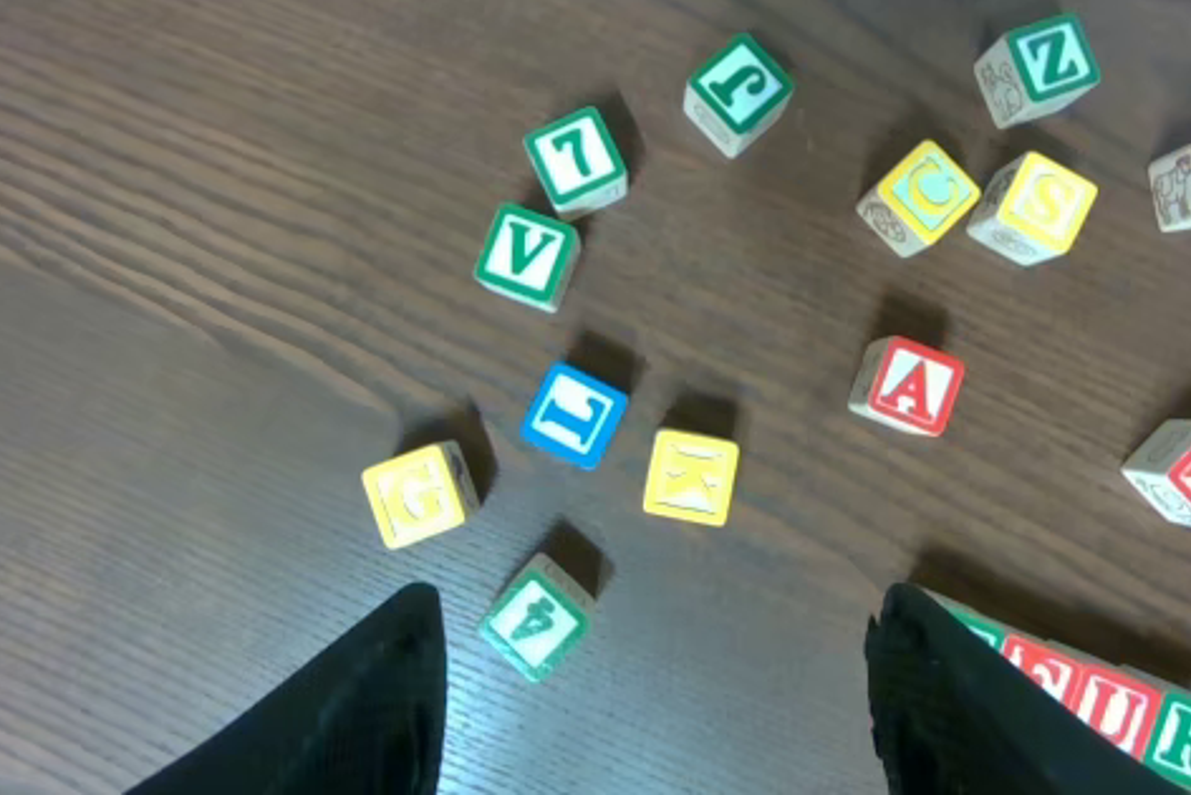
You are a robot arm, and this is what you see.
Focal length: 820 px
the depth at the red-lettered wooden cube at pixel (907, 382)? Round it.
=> 30 centimeters
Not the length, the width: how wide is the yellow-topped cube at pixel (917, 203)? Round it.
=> 4 centimeters
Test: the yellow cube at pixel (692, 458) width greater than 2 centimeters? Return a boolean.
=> True
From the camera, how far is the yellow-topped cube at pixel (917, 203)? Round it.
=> 30 centimeters
